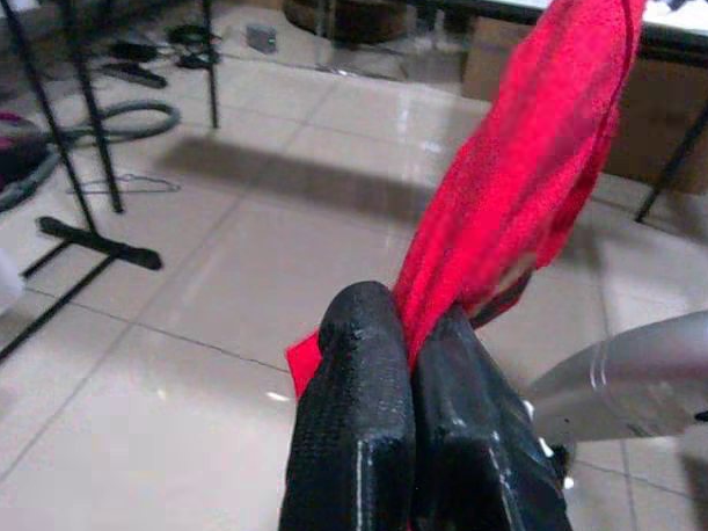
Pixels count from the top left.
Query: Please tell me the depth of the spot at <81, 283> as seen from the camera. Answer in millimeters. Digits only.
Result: 1149
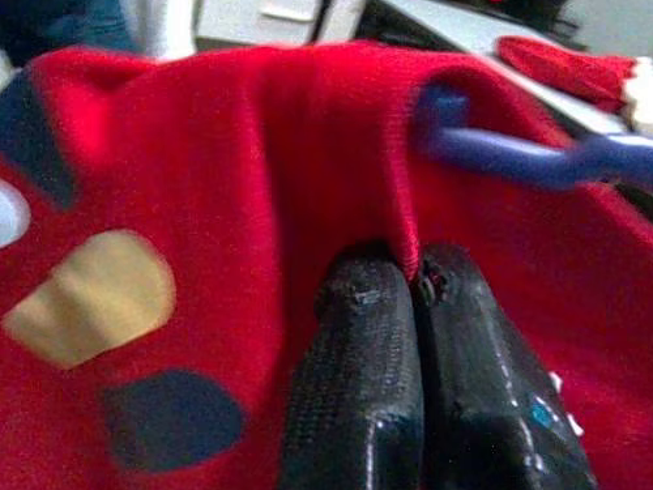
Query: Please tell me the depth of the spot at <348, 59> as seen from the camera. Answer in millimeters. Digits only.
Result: 83
